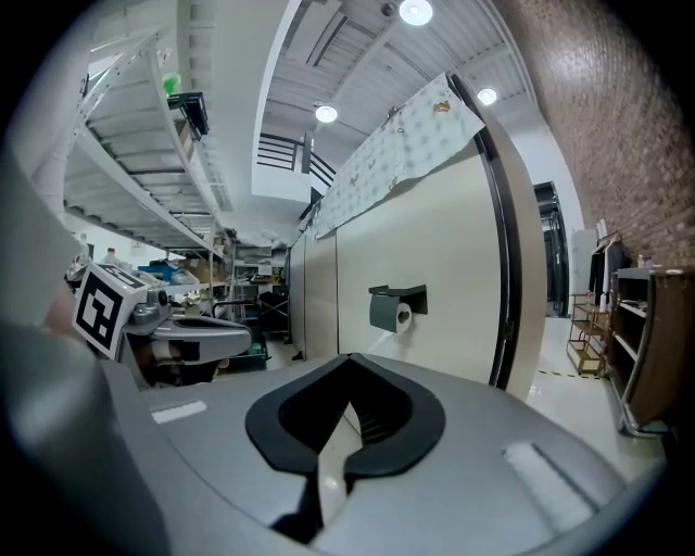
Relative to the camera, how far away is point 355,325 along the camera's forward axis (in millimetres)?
870

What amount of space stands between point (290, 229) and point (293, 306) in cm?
207.2

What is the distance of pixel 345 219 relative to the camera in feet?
3.10

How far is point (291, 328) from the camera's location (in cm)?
259.9

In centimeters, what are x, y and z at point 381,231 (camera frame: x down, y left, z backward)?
(-18.3, -14.6, -68.9)

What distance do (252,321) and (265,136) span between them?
3935 mm

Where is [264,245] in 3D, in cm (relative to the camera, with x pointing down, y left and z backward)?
(-63.3, 187.8, -342.1)

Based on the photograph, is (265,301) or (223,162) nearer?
(223,162)

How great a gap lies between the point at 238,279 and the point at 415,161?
389.8 centimetres

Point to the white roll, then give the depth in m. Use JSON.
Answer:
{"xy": [404, 316], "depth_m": 0.493}

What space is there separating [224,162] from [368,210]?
7.770ft

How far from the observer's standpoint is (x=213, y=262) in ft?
6.44

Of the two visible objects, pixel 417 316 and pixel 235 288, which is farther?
pixel 235 288

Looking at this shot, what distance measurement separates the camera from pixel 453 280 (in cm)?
41.5

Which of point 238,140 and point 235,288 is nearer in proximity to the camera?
point 238,140

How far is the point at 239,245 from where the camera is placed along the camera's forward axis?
329.8 cm

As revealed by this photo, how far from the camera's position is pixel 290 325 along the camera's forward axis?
2684 millimetres

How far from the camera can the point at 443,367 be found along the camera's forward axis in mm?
419
